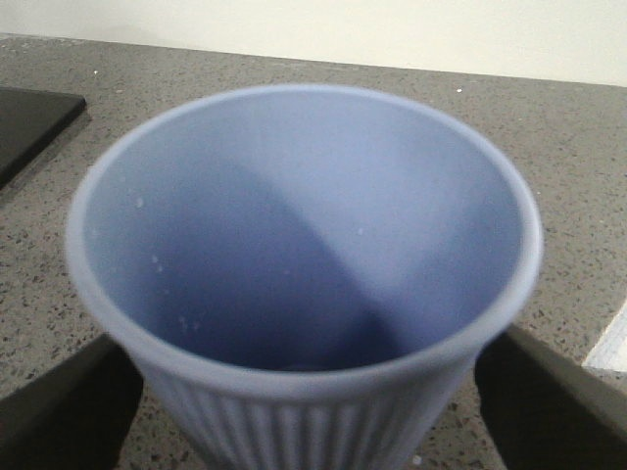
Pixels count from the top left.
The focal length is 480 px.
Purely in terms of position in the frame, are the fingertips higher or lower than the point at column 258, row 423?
Higher.

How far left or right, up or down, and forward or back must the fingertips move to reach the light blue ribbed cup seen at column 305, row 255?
Left: 5 mm / up: 17 mm / forward: 22 mm.

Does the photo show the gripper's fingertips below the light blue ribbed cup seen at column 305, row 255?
Yes.

